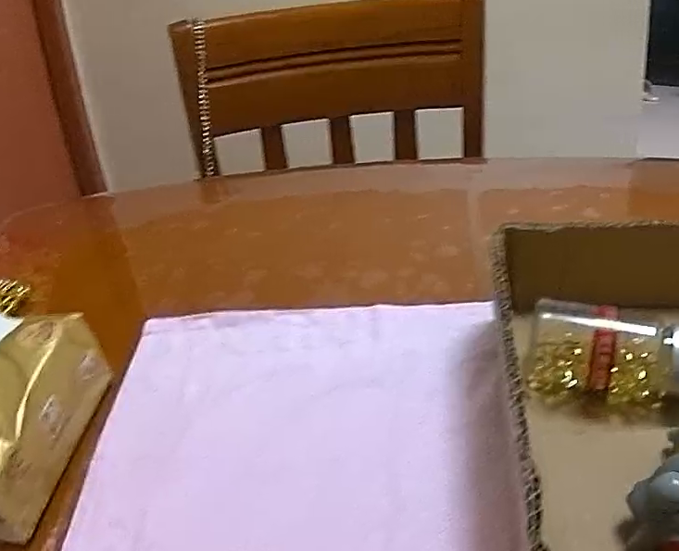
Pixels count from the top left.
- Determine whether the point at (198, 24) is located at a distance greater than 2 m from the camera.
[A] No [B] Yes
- [A]
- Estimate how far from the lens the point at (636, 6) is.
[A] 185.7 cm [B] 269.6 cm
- [A]
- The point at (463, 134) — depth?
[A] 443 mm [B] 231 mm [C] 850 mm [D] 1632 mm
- [C]
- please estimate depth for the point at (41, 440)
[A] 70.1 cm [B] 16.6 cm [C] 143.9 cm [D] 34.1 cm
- [D]
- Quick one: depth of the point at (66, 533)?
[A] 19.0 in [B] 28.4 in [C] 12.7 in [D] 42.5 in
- [C]
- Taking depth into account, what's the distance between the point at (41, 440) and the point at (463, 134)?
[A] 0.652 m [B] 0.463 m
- [A]
